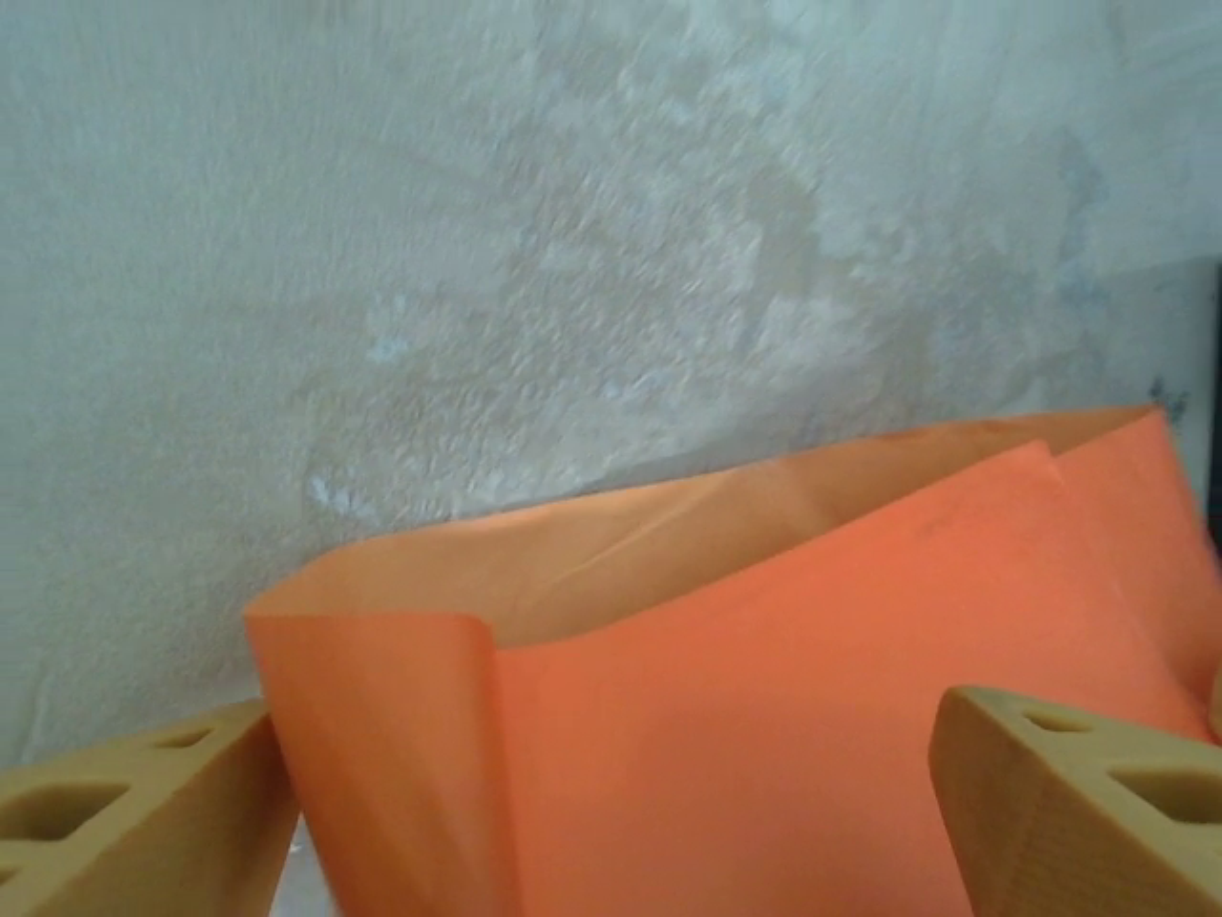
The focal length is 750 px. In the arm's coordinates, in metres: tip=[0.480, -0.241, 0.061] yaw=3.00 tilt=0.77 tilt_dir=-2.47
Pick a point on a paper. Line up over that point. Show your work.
Paper: pixel (711, 753)
Going straight down, the gripper lands at: (507, 680)
Offset right in the image ≈ 0.039 m
Offset up in the image ≈ -0.017 m
Image right, in the arm's axes = (cos(yaw), sin(yaw)) = (cos(3.00), sin(3.00)) = (-0.990, 0.141)
Image up, in the arm's axes = (-sin(yaw), cos(yaw)) = (-0.141, -0.990)
Move = offset right × image right + offset up × image up = 0.039 × (-0.990, 0.141) + (-0.017) × (-0.141, -0.990) = (-0.036, 0.022) m
New position = tip + move = (0.480, -0.241) + (-0.036, 0.022) = (0.444, -0.219) m
Length of the move = √((-0.036)² + 0.022²) = 0.042 m
Lined up before moving (within 0.02 m)? 0.042 ≥ 0.02, so no
